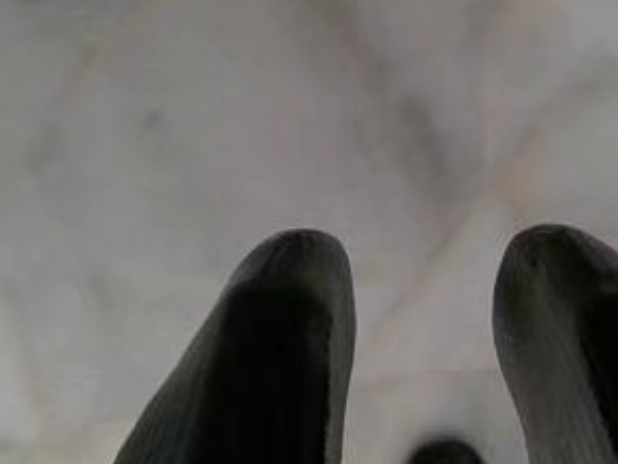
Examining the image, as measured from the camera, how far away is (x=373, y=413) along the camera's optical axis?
66.2 centimetres

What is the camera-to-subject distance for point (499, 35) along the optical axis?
0.675 m

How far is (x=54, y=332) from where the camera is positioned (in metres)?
0.692

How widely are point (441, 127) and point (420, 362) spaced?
0.598 feet

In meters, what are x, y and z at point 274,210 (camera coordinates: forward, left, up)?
(0.681, 0.026, 0.017)

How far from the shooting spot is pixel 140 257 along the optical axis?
0.689 m

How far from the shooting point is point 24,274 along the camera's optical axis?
0.698 m

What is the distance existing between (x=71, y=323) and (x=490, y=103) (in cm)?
36.9

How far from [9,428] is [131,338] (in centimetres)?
11.6

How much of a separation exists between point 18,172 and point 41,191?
0.085 feet

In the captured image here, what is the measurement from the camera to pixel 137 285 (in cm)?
68.8

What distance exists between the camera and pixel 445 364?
659 millimetres

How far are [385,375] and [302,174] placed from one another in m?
0.167

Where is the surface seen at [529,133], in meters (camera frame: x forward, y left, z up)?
(0.667, -0.172, 0.077)

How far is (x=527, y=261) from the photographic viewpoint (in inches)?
3.55

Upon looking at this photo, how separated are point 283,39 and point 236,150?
0.097 meters

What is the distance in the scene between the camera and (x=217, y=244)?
68.4 centimetres

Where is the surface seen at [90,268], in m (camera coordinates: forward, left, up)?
(0.693, 0.169, -0.028)
